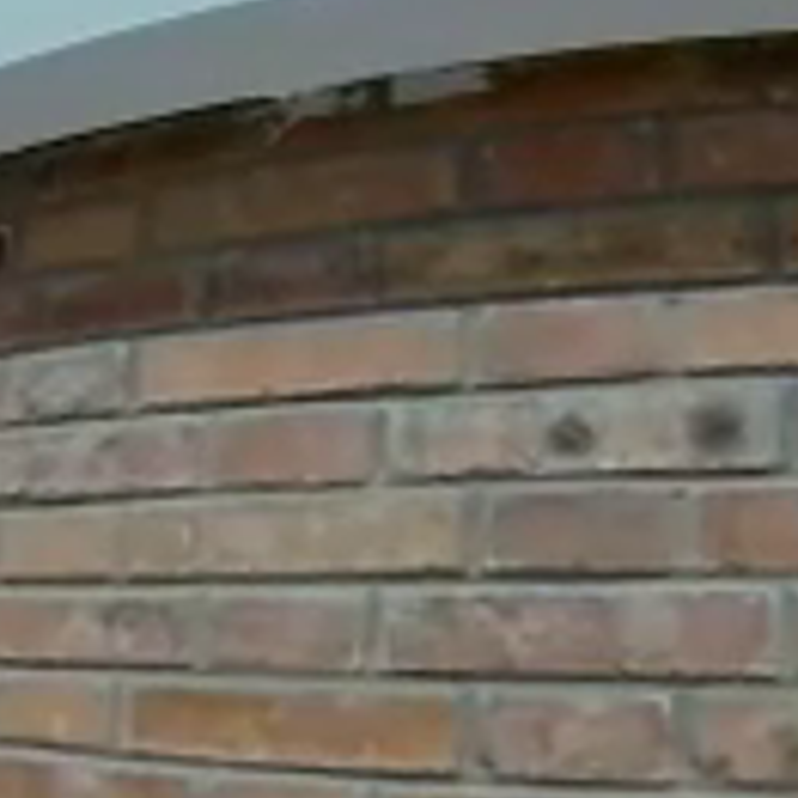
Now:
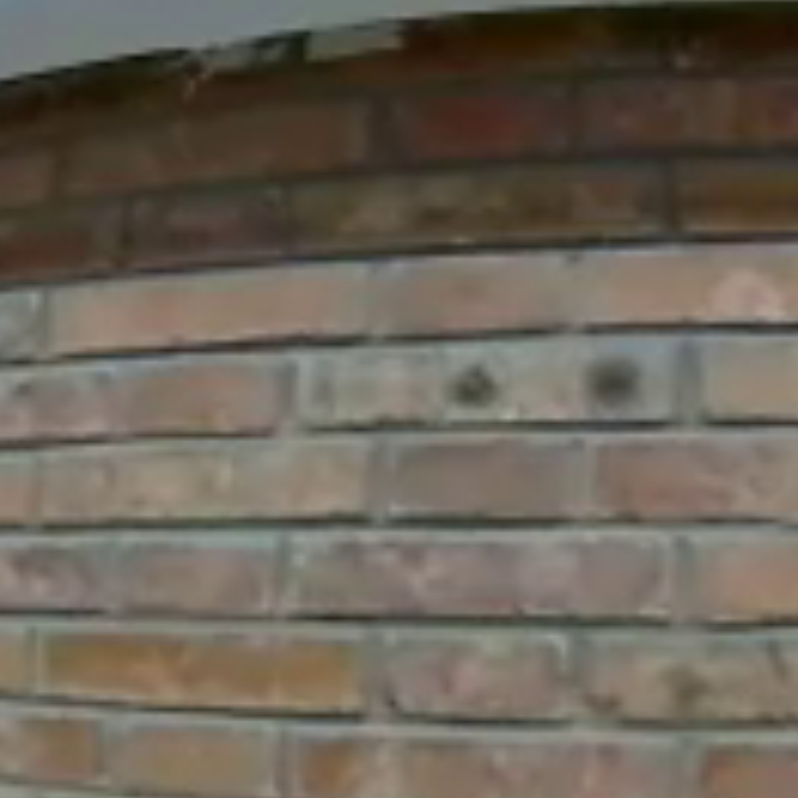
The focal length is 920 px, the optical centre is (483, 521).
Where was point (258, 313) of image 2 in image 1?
[348, 362]
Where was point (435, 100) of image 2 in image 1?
[525, 141]
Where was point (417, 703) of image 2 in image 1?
[513, 763]
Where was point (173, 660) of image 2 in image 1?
[262, 717]
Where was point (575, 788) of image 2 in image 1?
out of view
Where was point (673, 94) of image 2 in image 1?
[768, 128]
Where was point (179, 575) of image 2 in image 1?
[268, 630]
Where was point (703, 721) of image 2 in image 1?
out of view
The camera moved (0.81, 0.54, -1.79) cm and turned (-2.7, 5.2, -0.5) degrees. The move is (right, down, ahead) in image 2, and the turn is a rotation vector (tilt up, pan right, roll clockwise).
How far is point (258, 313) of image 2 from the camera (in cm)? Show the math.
Same point in image 1: (348, 362)
Lens distortion: small
Corrected for the turn = (348, 362) rotated by (2.7, -5.2, 0.5) degrees = (261, 312)
Disparity in x = 261 − 258 = 3 px, too small to triangulate
Depth ≈ 56.4 cm
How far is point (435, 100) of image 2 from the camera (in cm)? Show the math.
Same point in image 1: (525, 141)
Lens distortion: too large to triangulate
Depth ≈ 55.4 cm
